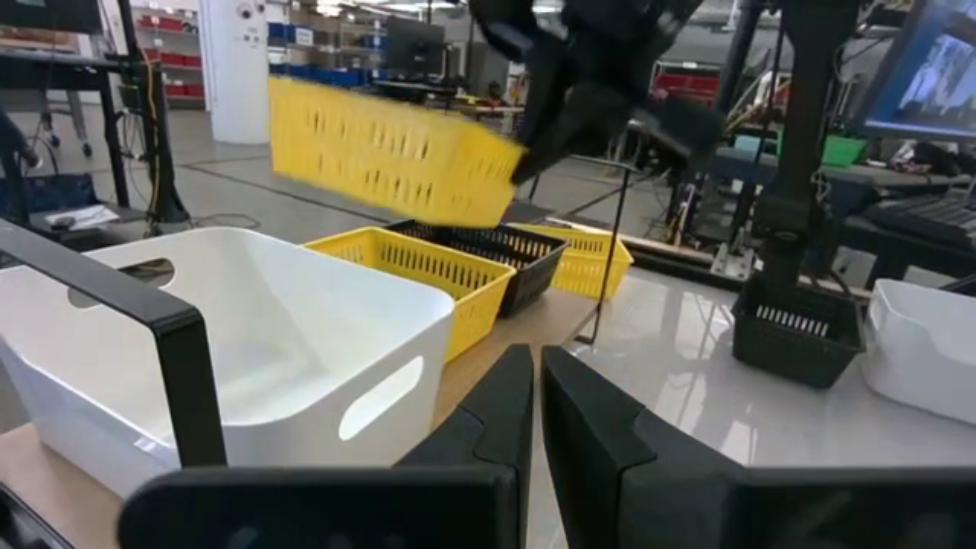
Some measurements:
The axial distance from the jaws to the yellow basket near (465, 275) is 34.5 centimetres.
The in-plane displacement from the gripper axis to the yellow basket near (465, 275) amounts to 3.6 centimetres to the left and 10.1 centimetres down.
